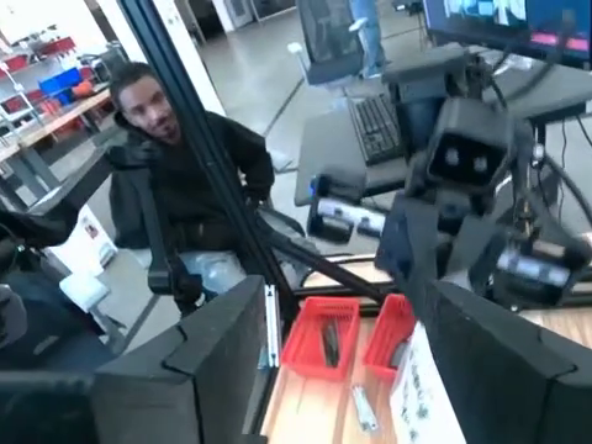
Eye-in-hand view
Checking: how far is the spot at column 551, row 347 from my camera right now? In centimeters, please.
6.5 cm
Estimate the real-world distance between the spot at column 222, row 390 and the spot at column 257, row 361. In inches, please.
1.0 in
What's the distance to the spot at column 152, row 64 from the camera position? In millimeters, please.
550 mm
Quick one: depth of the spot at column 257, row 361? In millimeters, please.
96 mm
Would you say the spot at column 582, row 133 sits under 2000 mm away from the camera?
No
